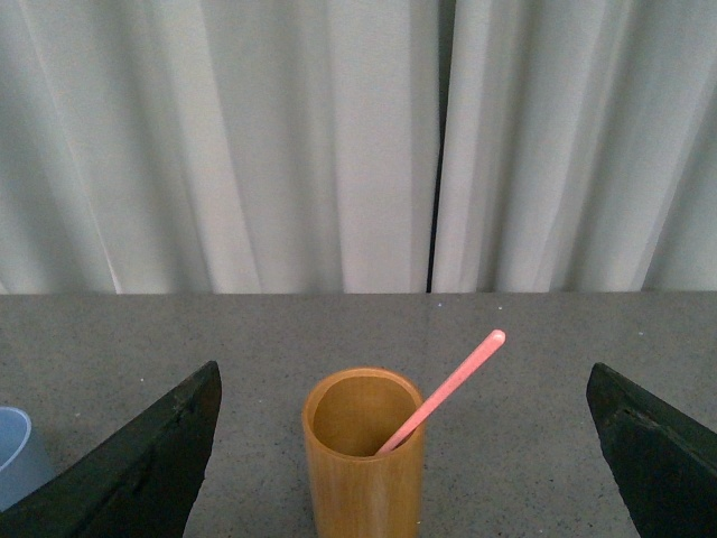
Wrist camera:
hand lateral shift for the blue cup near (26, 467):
left: 24.6cm
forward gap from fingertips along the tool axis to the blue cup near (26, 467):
12.8cm
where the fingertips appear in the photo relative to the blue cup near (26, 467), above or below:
above
